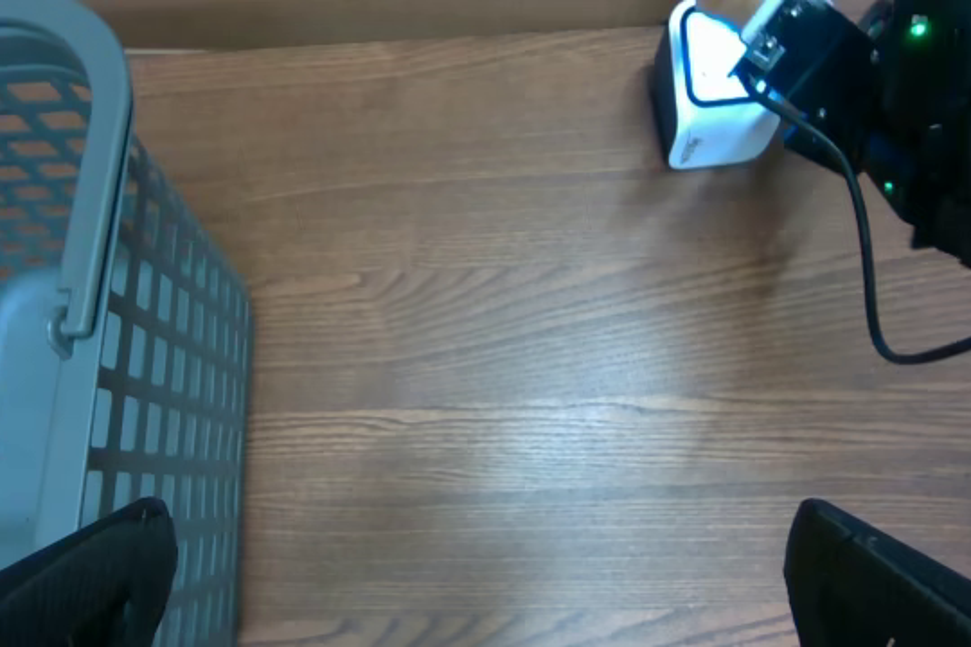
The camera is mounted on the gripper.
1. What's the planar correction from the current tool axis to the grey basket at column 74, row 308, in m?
The sideways and vertical offset from the gripper's axis to the grey basket at column 74, row 308 is 0.155 m to the left and 0.022 m down.
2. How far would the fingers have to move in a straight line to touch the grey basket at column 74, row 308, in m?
The grey basket at column 74, row 308 lies roughly 0.208 m from the fingertips.
